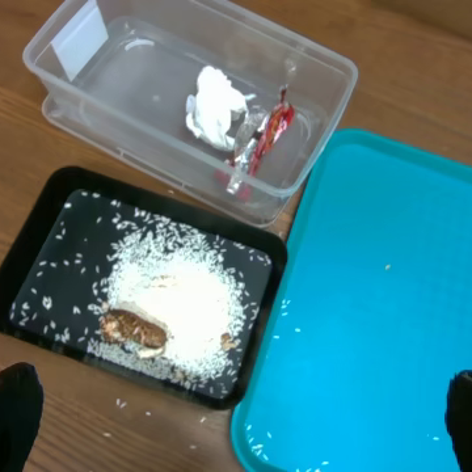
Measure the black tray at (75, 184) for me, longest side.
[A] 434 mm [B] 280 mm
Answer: B
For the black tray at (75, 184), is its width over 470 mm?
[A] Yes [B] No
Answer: B
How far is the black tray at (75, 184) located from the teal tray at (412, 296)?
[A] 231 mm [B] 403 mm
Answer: B
